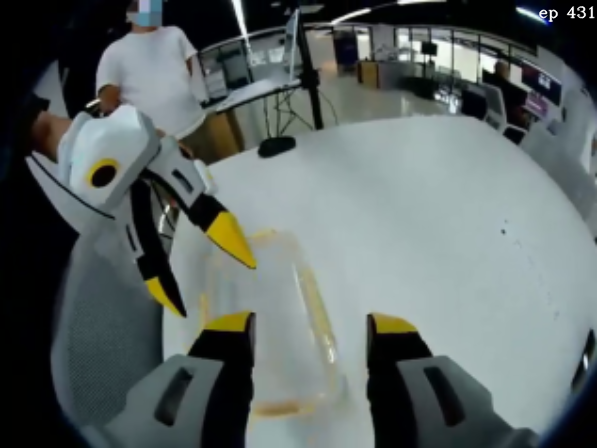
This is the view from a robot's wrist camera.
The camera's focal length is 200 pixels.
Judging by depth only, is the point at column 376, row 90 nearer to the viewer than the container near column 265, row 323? Nope
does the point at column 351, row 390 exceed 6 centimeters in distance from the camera Yep
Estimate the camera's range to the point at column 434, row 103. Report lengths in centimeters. 282.1
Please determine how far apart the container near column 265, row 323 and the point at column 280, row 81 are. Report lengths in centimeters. 65.0
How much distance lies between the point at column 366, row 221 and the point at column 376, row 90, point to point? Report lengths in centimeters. 481.3
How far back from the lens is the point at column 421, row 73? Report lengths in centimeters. 304.1
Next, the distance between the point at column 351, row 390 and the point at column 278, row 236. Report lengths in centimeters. 23.3
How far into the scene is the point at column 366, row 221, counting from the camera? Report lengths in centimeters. 29.0
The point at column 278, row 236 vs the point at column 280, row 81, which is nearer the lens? point at column 278, row 236
